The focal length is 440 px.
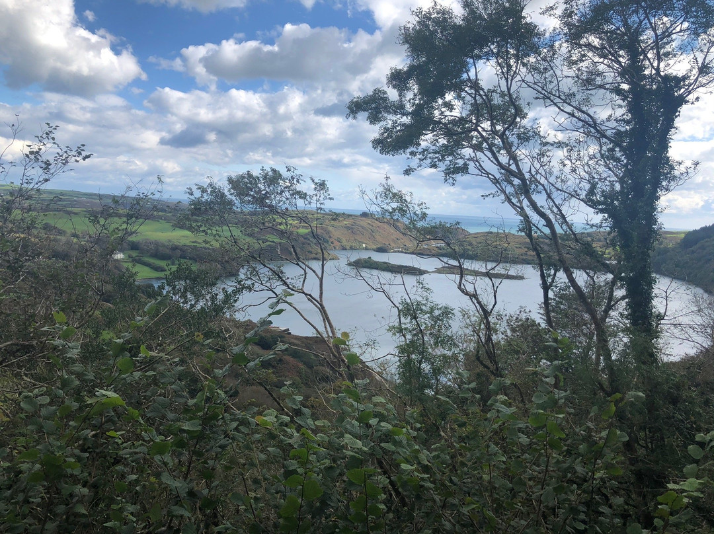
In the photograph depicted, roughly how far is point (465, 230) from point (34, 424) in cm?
990

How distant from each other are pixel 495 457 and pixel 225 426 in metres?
0.81

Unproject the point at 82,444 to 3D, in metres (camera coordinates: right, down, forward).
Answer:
(-0.82, 0.53, 1.33)

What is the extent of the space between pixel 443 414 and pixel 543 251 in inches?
226

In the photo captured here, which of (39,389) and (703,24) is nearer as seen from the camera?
(39,389)

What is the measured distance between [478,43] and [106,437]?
9194 mm

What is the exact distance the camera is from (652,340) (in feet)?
20.4

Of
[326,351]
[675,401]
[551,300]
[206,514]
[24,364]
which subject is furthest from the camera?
[326,351]

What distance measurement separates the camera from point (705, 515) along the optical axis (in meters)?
2.22

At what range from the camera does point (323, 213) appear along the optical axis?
12.2m

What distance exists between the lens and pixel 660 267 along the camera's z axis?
10320 millimetres

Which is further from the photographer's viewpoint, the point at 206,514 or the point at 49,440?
the point at 206,514

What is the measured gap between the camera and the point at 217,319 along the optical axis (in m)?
7.80

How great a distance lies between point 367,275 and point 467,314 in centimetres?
285

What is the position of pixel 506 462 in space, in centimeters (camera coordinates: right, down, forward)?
(55, 72, 162)

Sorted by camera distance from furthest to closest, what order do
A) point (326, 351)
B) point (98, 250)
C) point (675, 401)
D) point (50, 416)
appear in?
point (326, 351), point (98, 250), point (675, 401), point (50, 416)

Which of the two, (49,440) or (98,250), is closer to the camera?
(49,440)

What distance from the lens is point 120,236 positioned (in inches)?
278

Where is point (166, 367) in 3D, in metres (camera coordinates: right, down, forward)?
(-0.59, 0.31, 1.38)

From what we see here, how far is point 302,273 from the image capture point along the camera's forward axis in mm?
11930

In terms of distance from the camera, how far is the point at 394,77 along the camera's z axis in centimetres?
951

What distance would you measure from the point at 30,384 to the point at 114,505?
6.14 feet

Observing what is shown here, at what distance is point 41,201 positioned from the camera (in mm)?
7809
